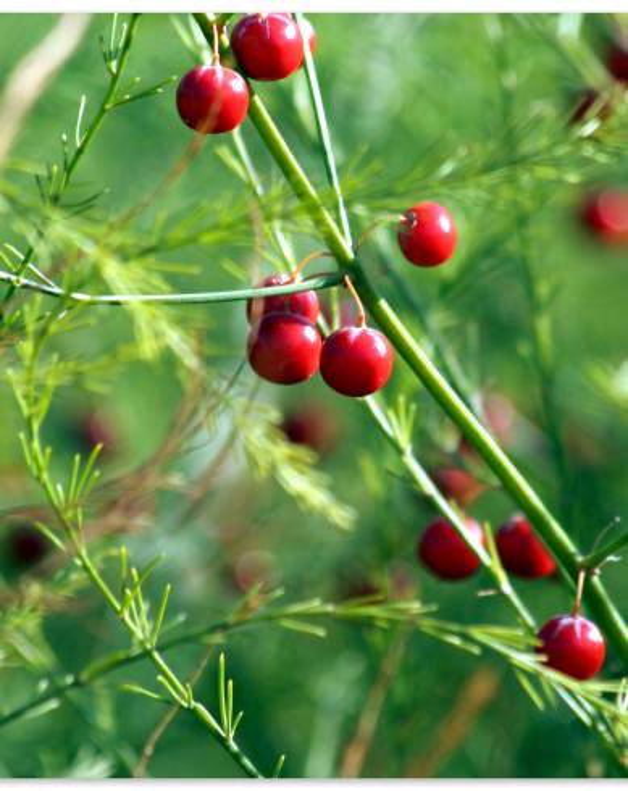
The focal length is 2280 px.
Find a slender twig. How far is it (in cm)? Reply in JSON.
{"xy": [449, 512], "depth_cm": 25.4}
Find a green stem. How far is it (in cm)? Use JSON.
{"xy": [323, 131], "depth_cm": 24.1}
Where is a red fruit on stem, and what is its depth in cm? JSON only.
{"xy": [212, 99], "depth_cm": 22.8}
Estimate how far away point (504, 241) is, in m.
0.330
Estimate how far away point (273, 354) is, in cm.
23.4
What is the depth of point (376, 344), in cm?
23.3
